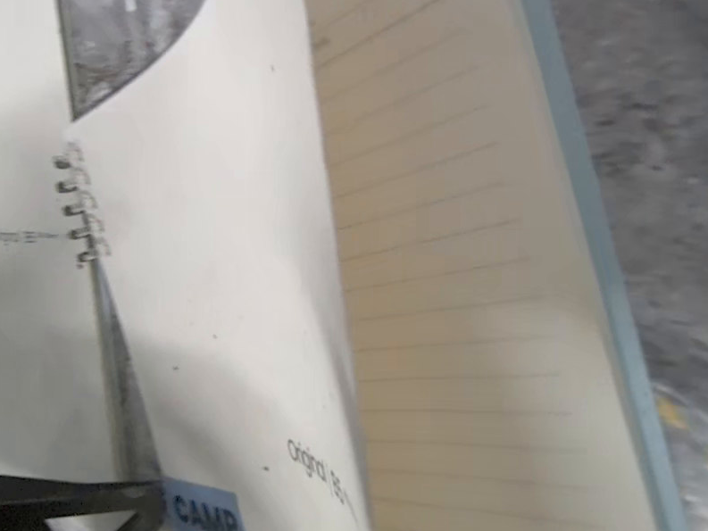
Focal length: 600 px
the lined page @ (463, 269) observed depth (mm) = 157
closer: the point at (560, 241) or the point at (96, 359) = point at (560, 241)
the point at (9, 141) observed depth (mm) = 275
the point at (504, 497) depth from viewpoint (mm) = 164
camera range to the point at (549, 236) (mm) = 144
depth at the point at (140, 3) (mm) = 204
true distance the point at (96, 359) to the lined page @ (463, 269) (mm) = 186
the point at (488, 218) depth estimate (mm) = 151
